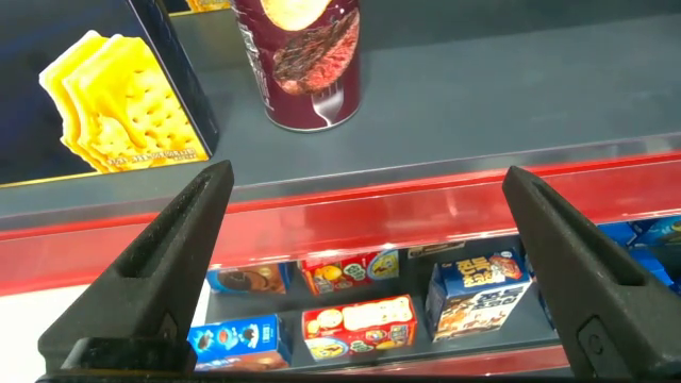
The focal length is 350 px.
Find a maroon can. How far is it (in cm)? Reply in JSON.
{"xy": [299, 32], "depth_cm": 17.0}
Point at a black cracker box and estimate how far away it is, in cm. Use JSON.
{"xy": [108, 113], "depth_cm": 17.4}
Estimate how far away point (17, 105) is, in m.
0.166
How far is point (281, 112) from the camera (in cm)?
20.8
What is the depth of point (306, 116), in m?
0.205
